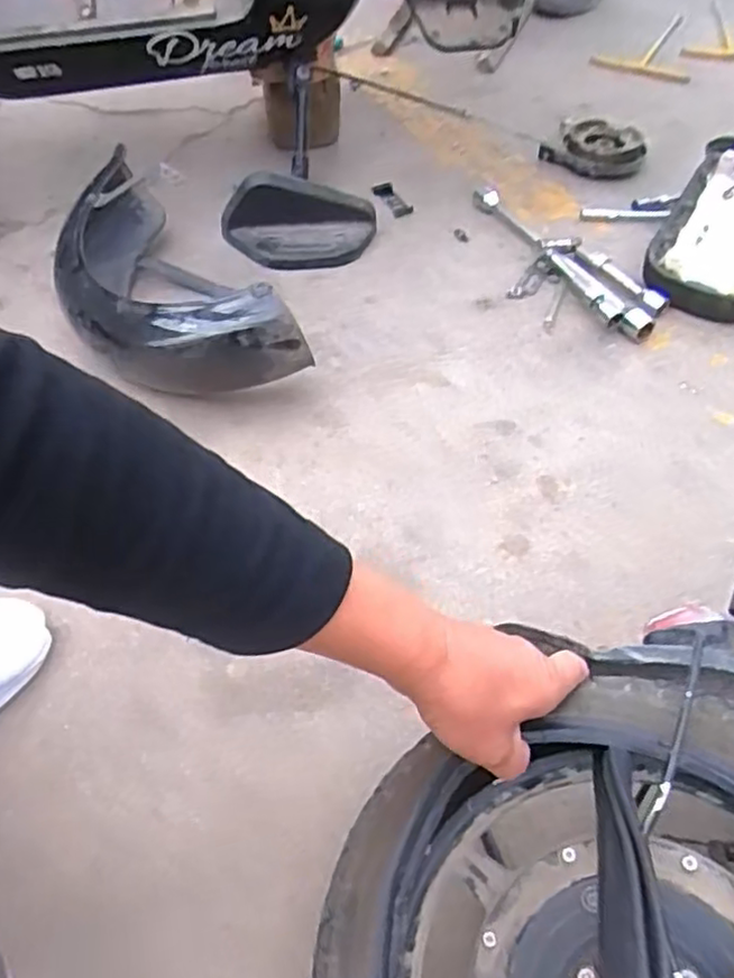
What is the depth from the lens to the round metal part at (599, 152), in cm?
113.0
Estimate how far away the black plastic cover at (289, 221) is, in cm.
94.8
